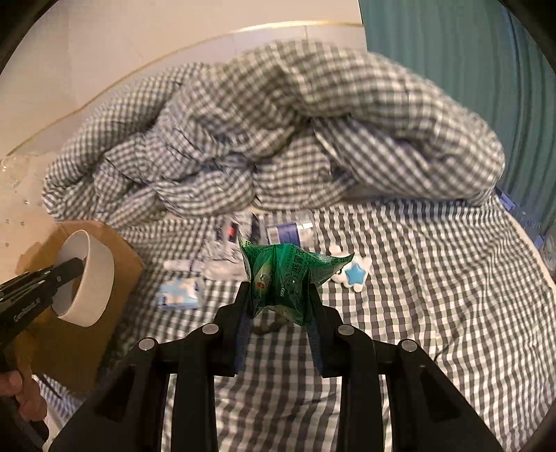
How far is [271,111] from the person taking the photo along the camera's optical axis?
33.1 centimetres

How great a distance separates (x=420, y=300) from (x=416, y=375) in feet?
0.80

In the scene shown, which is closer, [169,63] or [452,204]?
[452,204]

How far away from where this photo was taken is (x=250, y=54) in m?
0.26

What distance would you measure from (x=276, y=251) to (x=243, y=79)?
0.999ft

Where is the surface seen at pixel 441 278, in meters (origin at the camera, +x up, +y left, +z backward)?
(-0.071, -0.257, -0.259)

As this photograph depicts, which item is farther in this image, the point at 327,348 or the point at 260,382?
the point at 260,382

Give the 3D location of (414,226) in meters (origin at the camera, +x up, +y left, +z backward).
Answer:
(0.014, -0.255, -0.342)

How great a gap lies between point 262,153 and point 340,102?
17.4 cm

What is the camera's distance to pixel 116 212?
1.558 ft

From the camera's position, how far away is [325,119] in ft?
1.10

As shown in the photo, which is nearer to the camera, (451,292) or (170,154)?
(451,292)

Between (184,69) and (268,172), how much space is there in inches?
14.83

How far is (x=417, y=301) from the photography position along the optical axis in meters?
0.23

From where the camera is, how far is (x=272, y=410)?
0.591 feet

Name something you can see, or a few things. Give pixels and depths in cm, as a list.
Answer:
- plastic bottle (288, 229): 33.6 cm
- tissue pack (179, 295): 30.1 cm
- crumpled green sachet (281, 274): 12.1 cm
- checked sheet (416, 277): 26.3 cm
- tape roll (98, 277): 23.3 cm
- tube (179, 265): 36.6 cm

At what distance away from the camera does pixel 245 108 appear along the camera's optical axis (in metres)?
0.33

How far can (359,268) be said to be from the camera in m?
0.27
